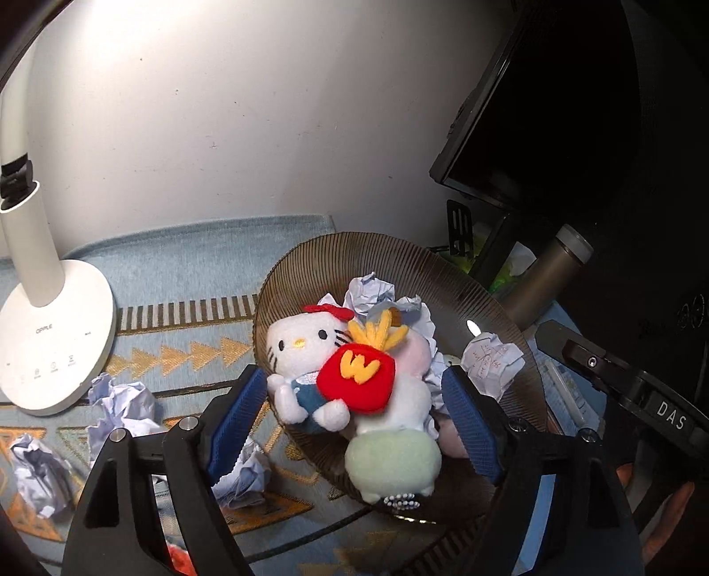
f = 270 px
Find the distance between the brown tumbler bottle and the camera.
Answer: Looks like 12.3 in.
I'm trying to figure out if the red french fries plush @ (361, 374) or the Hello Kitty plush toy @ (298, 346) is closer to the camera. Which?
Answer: The closer one is the red french fries plush.
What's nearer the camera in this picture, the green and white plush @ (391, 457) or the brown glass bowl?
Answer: The green and white plush is closest.
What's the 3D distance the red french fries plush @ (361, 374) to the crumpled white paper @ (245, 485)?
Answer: Somewhere around 3.6 in.
